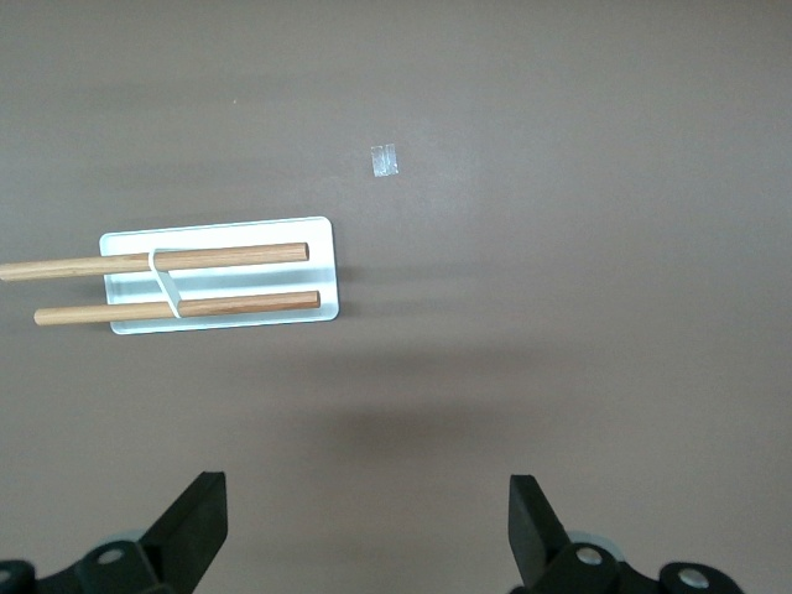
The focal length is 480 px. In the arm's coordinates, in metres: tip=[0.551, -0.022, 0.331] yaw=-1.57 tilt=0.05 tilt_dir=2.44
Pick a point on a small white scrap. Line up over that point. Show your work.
Small white scrap: pixel (384, 155)
Going straight down, the gripper lands at: (401, 320)
Offset right in the picture ≈ -0.013 m
Offset up in the picture ≈ 0.167 m
Picture right, in the arm's axes = (cos(yaw), sin(yaw)) = (cos(-1.57), sin(-1.57)) = (0.001, -1.000)
Picture up, in the arm's axes = (-sin(yaw), cos(yaw)) = (1.000, 0.001)
Move = offset right × picture right + offset up × picture up = -0.013 × (0.001, -1.000) + 0.167 × (1.000, 0.001) = (0.167, 0.013) m
New position = tip + move = (0.551, -0.022) + (0.167, 0.013) = (0.718, -0.009) m
Length of the move = √(0.167² + 0.013²) = 0.168 m
Lined up before the move (within 0.02 m)? 0.168 ≥ 0.02, so no
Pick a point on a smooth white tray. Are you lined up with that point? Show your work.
Smooth white tray: pixel (314, 275)
Going straight down, the gripper lands at: (401, 320)
Offset right in the picture ≈ -0.087 m
Offset up in the picture ≈ 0.049 m
Picture right, in the arm's axes = (cos(yaw), sin(yaw)) = (cos(-1.57), sin(-1.57)) = (0.001, -1.000)
Picture up, in the arm's axes = (-sin(yaw), cos(yaw)) = (1.000, 0.001)
Move = offset right × picture right + offset up × picture up = -0.087 × (0.001, -1.000) + 0.049 × (1.000, 0.001) = (0.049, 0.087) m
New position = tip + move = (0.551, -0.022) + (0.049, 0.087) = (0.600, 0.065) m
Length of the move = √(0.049² + 0.087²) = 0.100 m
Lined up (within 0.02 m)? 0.100 ≥ 0.02, so no
